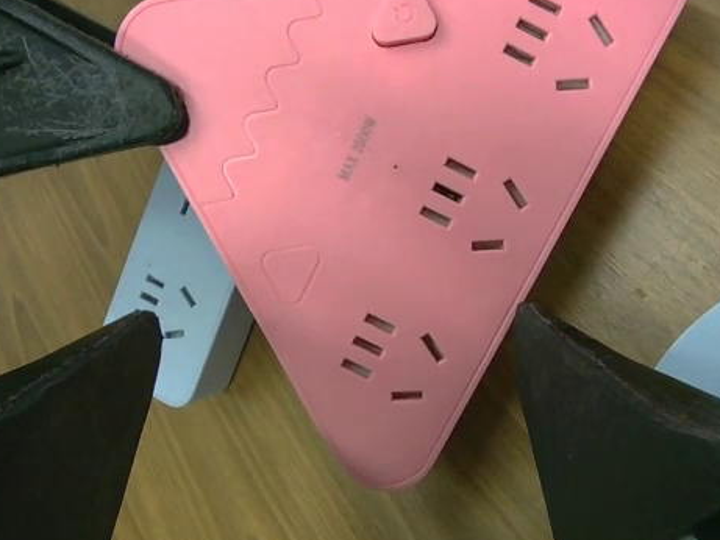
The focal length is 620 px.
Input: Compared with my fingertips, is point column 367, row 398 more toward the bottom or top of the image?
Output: bottom
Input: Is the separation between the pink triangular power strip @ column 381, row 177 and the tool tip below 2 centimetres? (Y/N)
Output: N
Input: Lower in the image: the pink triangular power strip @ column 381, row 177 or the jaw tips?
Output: the jaw tips
